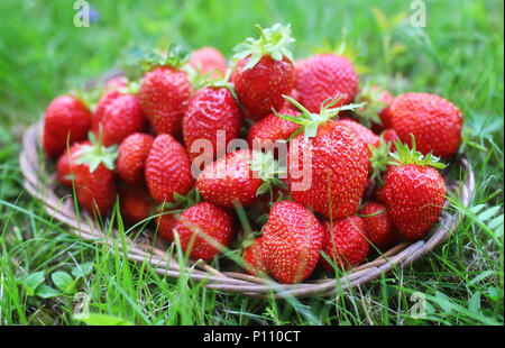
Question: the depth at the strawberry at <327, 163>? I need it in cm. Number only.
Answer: 33.9

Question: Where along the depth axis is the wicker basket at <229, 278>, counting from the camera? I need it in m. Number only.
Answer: 0.342

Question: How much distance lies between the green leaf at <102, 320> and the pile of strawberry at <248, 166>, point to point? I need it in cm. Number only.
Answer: 10.5

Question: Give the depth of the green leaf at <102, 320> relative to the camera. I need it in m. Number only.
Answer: 0.317

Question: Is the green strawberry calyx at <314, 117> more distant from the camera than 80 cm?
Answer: no

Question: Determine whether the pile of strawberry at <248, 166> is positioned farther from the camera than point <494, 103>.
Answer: no

